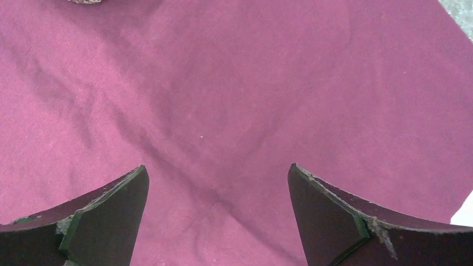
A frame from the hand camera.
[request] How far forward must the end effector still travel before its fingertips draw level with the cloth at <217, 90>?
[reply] Around 10.5 cm
